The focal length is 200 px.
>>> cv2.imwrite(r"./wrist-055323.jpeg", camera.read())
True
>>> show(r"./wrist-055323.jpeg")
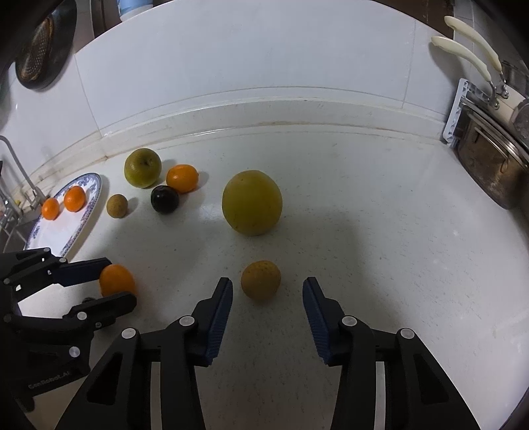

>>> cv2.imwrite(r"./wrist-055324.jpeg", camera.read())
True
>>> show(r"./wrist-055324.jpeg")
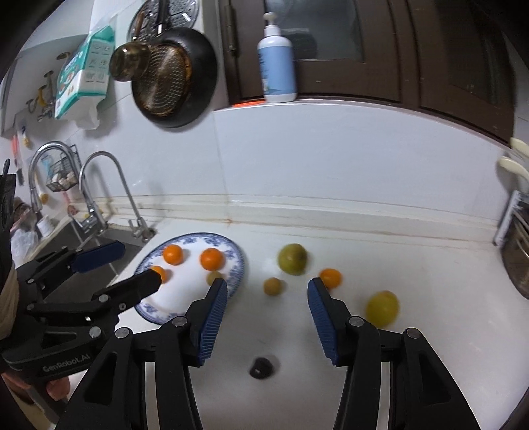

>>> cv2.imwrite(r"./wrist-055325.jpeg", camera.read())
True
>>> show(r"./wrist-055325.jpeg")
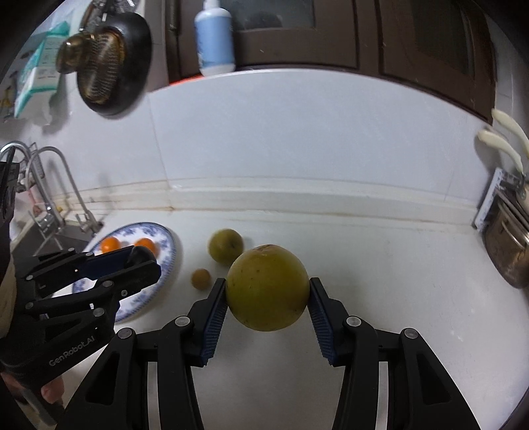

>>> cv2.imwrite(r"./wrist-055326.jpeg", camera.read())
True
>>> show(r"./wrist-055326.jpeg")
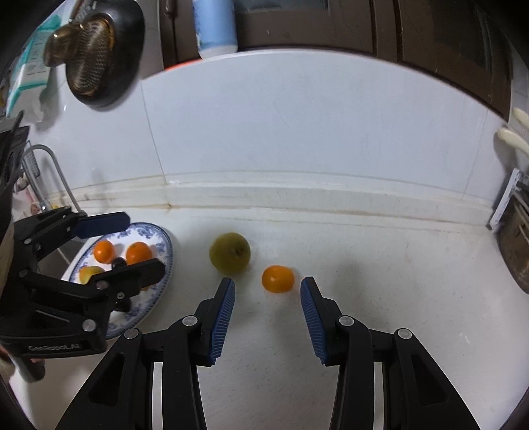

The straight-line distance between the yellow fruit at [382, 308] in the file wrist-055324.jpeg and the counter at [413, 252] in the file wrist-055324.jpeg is 19.2 centimeters.
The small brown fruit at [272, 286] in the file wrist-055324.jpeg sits 28.2 centimeters from the camera.
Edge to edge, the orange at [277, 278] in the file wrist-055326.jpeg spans 3.7 centimeters.
